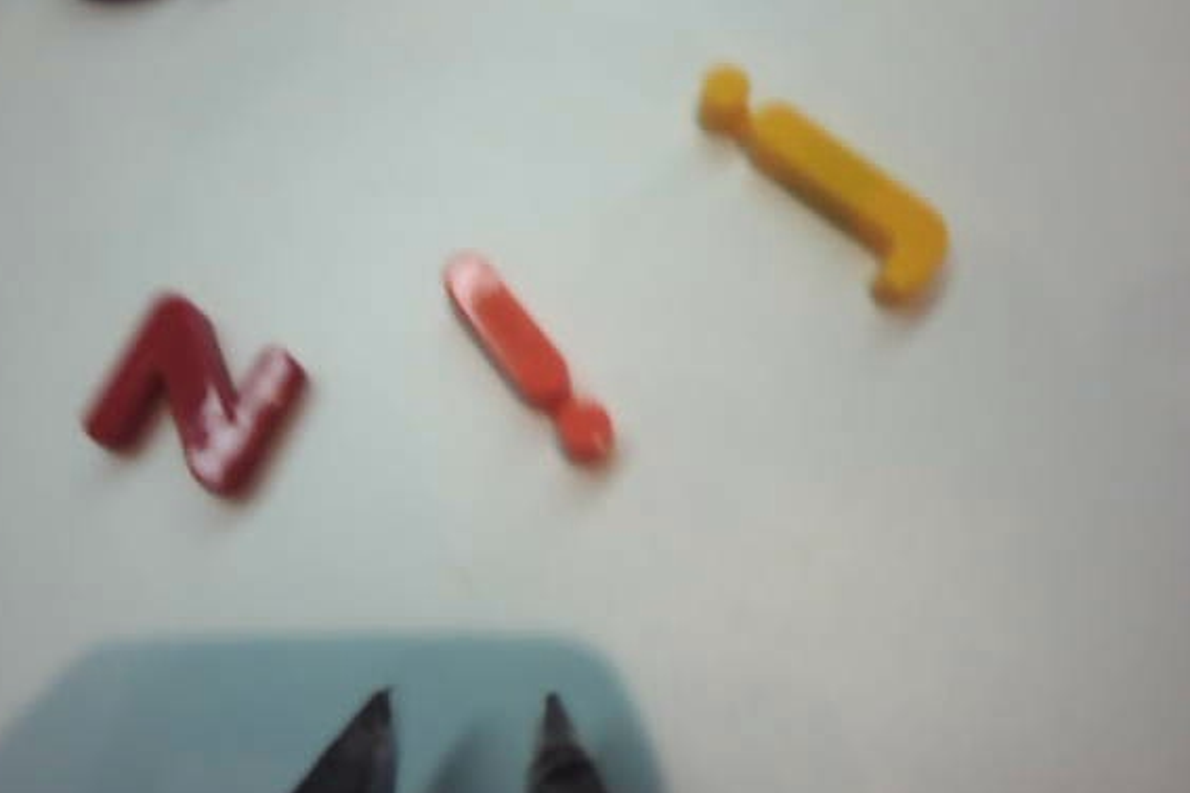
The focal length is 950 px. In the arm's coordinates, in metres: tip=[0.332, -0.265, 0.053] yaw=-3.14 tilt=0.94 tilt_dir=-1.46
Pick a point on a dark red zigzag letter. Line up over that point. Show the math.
Dark red zigzag letter: pixel (173, 357)
Where the gripper would land: (501, 740)
Error right in the image ~ -0.045 m
Error up in the image ~ 0.046 m
Image right, in the arm's axes = (cos(yaw), sin(yaw)) = (cos(-3.14), sin(-3.14)) = (-1.000, -0.002)
Image up, in the arm's axes = (-sin(yaw), cos(yaw)) = (0.002, -1.000)
Move = error right * image right + error up * image up = -0.045 * (-1.000, -0.002) + 0.046 * (0.002, -1.000) = (0.045, -0.046) m
Target = tip + move = (0.332, -0.265) + (0.045, -0.046) = (0.377, -0.311) m
Length of the move = sqrt(0.045**2 + (-0.046)**2) = 0.064 m
Lined up before the move (within 0.02 m)? 0.064 >= 0.02, so no
